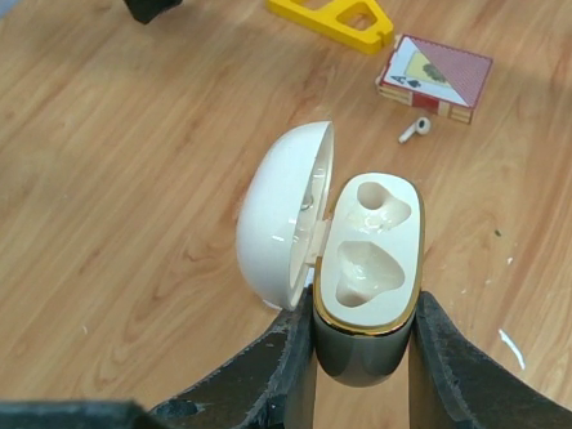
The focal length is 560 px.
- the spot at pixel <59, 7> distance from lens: 0.629 metres.
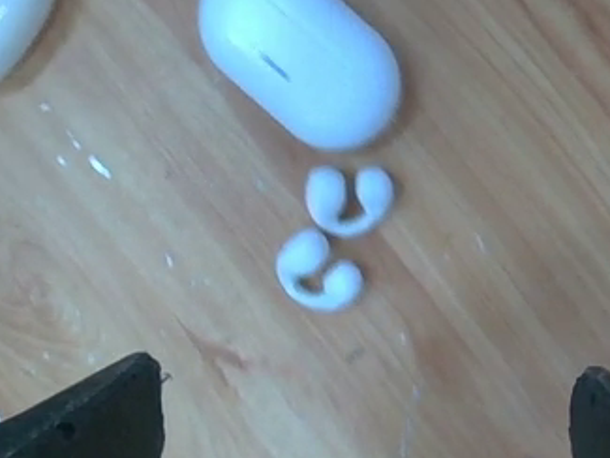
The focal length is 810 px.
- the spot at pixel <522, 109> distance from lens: 0.253 metres.
